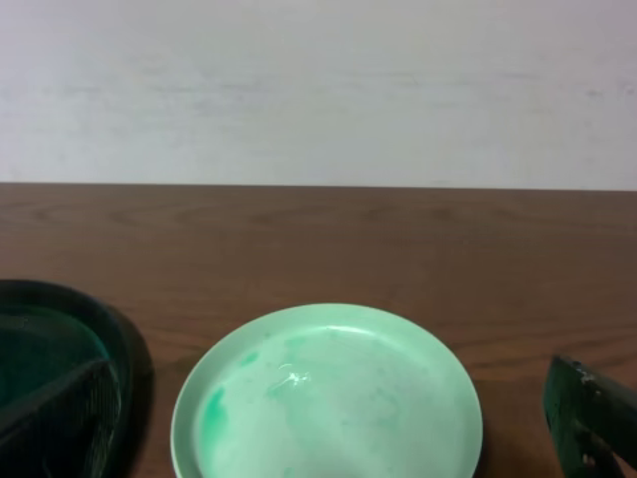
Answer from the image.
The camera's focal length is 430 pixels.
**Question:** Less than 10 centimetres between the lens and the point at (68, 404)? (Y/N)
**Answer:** Y.

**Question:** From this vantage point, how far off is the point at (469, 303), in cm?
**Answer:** The z-distance from the camera to the point at (469, 303) is 38.8 centimetres.

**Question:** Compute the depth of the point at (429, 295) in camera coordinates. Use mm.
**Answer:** The range from the camera to the point at (429, 295) is 400 millimetres.

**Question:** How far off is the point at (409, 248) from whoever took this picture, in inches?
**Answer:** The distance between the lens and the point at (409, 248) is 18.6 inches.

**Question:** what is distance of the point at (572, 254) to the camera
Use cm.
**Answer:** From the viewpoint of this photo, the point at (572, 254) is 45.1 centimetres away.

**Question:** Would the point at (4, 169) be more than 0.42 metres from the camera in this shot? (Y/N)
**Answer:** Y.

